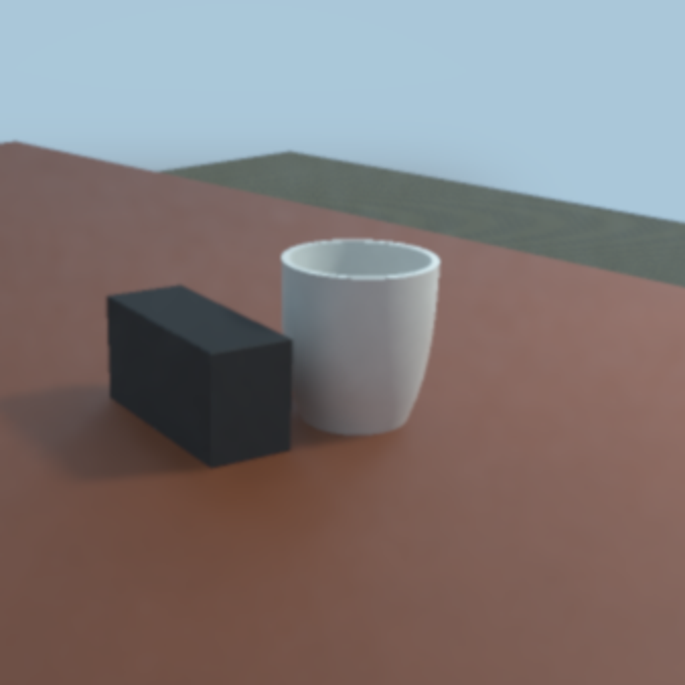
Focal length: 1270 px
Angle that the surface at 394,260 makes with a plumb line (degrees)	0
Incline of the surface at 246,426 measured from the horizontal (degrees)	90
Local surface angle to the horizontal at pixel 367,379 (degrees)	81
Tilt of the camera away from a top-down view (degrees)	72
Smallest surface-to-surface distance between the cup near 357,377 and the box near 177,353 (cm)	2
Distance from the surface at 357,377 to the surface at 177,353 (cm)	10
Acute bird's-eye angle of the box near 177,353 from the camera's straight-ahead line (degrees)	36
